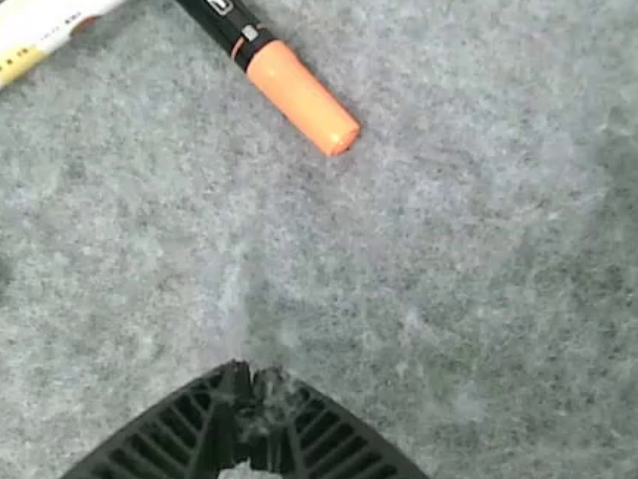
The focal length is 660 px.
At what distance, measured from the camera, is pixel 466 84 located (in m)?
0.15

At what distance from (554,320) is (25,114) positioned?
0.407 feet

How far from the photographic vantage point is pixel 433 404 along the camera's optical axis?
136mm

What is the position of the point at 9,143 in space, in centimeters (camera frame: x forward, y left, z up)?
(14.9, 6.9, 2.1)

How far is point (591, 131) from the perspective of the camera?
14.7 cm

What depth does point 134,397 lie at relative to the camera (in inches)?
5.40

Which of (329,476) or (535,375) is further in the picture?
(535,375)

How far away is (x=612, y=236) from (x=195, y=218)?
89 millimetres

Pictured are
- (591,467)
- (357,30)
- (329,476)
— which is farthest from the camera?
(357,30)

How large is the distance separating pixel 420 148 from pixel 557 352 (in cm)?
5.2

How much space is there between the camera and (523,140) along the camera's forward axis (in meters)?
0.15

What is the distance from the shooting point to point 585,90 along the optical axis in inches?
5.88

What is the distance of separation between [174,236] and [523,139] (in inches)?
3.11

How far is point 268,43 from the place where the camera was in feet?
0.47

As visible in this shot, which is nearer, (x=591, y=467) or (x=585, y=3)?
(x=591, y=467)

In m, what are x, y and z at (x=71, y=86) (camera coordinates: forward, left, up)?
(0.152, 0.056, 0.035)

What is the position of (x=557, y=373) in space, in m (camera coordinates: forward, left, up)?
(0.137, -0.049, -0.028)

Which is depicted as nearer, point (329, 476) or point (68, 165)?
point (329, 476)

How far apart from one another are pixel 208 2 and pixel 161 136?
0.03 metres

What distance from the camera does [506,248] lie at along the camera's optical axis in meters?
0.14

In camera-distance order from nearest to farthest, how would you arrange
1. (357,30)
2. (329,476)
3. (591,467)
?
1. (329,476)
2. (591,467)
3. (357,30)

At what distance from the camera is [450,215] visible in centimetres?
14.4

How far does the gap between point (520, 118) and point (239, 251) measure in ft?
0.22
